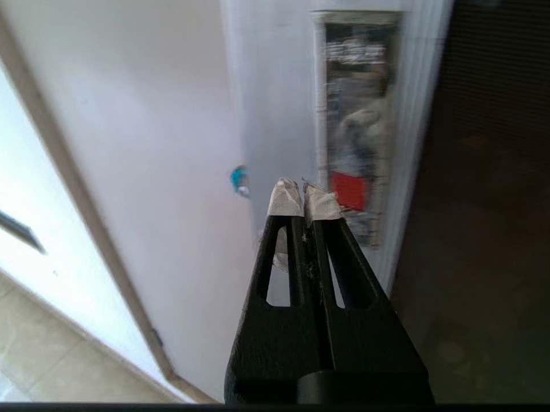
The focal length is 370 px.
**Okay, the spot at (97, 369) versus the spot at (229, 92): which one's closer to the camera?**
Looks like the spot at (229, 92).

**How far is the spot at (97, 360) away from the spot at (97, 369) in m?**
I'd say 0.04 m.

**What is the distance between the camera and the spot at (121, 372) in m?**
1.56 m, roughly.

**What distance is the spot at (97, 360) from the camera at in m?**
Approximately 1.61 m.

